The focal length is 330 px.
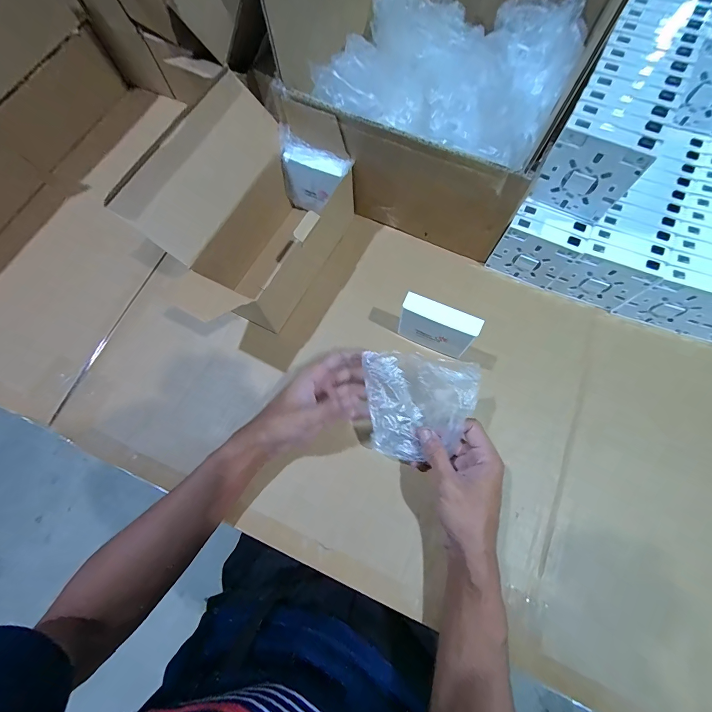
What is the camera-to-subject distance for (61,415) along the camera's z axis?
419 mm

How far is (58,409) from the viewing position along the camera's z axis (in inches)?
16.48

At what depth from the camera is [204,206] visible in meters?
0.370

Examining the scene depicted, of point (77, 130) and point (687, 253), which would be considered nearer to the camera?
point (687, 253)

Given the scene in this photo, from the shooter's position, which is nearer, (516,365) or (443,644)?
(443,644)

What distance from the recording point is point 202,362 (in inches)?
17.25

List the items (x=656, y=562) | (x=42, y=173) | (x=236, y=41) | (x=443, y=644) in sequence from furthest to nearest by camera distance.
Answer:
(x=42, y=173) → (x=236, y=41) → (x=656, y=562) → (x=443, y=644)

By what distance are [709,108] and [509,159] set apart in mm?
254

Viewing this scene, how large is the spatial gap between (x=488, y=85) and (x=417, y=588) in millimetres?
598

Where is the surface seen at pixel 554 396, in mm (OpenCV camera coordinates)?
(243, 50, 409)

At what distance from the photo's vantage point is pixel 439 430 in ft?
1.146

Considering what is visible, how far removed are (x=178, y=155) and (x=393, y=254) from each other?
273mm

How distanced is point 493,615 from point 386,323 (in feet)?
1.045

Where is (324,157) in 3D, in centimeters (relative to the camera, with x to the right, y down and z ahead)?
(-3.8, -24.1, 40.7)

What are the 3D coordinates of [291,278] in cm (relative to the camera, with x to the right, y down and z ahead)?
(-8.7, -10.5, 45.0)

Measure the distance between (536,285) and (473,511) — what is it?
1.024 ft

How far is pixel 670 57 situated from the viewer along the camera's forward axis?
33.8cm

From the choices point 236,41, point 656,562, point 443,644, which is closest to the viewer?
point 443,644

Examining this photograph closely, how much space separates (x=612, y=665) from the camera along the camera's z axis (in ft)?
1.094

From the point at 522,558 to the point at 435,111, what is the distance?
1.823ft

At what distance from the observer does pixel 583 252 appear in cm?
37.7

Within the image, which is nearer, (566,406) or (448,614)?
(448,614)

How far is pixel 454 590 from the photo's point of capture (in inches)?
12.30
